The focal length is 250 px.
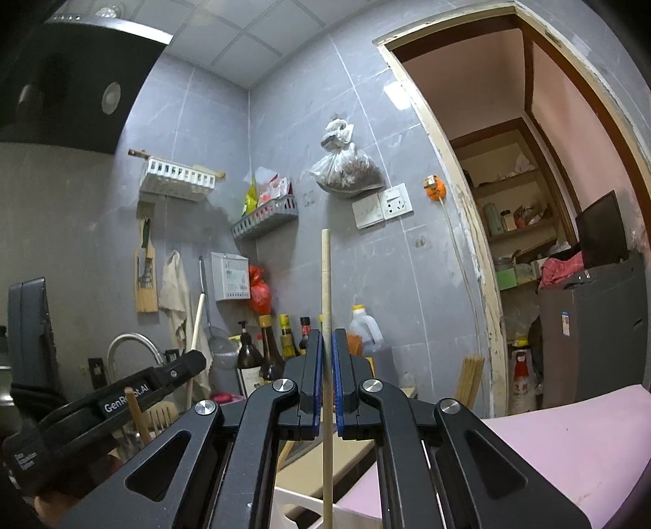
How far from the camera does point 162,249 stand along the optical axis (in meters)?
0.662

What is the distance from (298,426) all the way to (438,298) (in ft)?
1.937

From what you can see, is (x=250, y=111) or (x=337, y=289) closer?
(x=337, y=289)

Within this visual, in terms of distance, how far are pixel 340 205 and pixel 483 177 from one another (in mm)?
1549

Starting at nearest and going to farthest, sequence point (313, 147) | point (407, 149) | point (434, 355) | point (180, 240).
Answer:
point (434, 355) < point (407, 149) < point (180, 240) < point (313, 147)

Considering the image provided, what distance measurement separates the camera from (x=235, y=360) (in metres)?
0.725

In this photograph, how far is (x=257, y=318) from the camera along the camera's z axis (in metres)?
0.870

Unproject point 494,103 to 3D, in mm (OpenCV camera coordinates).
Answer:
(1404, -1379, 1327)

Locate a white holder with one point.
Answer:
(301, 509)

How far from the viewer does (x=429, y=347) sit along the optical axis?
57.9cm

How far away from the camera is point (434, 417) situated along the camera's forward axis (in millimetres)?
65

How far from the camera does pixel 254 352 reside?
703 mm

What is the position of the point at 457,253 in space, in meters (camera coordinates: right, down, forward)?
(0.332, -0.045, 0.552)

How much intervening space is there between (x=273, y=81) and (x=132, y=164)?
86.6cm

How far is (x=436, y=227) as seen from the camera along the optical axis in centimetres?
58.5

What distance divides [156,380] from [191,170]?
0.754 m

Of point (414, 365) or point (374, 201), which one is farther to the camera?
point (374, 201)

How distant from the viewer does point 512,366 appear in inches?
45.00
